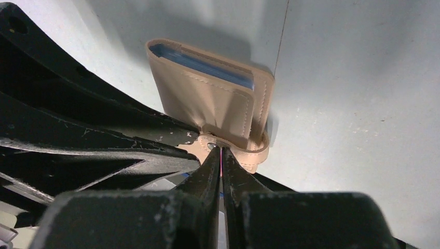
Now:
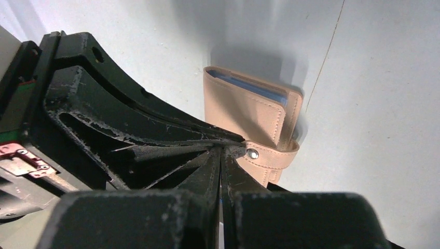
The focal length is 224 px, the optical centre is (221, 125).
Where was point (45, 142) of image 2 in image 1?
moved
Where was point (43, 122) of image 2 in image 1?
out of view
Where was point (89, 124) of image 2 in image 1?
out of view
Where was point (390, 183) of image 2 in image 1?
[386, 175]
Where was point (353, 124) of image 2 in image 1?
[334, 104]
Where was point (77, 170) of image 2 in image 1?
moved
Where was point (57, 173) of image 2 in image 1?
out of view
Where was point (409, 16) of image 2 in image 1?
out of view
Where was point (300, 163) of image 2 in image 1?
[276, 150]
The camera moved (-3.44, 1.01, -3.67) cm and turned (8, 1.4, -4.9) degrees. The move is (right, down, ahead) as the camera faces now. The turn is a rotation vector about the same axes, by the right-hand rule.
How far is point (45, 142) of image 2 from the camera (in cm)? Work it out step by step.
Same point in image 1: it moved, so can't triangulate
Estimated depth: about 7.4 cm
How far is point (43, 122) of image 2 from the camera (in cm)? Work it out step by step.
Same point in image 1: out of view, so can't triangulate
Estimated depth: about 7.5 cm
